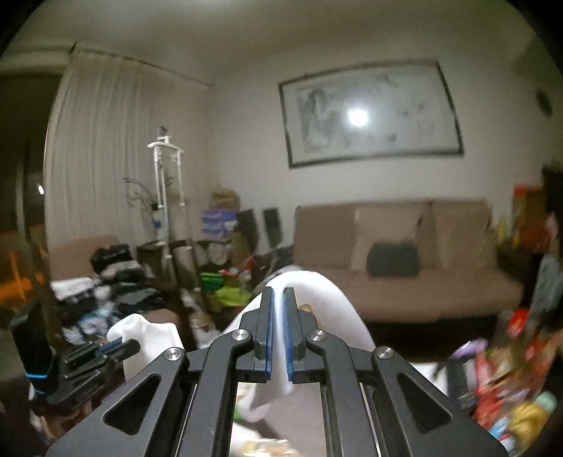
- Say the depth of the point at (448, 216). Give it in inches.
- roughly 51 in
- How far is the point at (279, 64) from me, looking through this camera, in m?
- roughly 1.96 m
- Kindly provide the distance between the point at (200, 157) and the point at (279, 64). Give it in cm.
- roughly 141 cm
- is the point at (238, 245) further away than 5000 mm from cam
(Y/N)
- N
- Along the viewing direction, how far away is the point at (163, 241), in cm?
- roughly 147 cm
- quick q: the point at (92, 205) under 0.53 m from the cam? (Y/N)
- N
